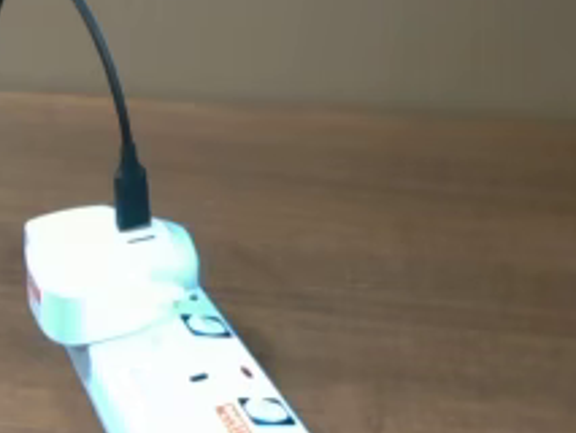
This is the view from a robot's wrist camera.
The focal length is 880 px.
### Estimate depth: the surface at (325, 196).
53.5 centimetres

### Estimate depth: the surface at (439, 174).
57.4 centimetres

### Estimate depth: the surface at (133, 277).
35.4 centimetres

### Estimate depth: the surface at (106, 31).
61.7 centimetres

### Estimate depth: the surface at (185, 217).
49.6 centimetres

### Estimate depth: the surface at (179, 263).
36.8 centimetres

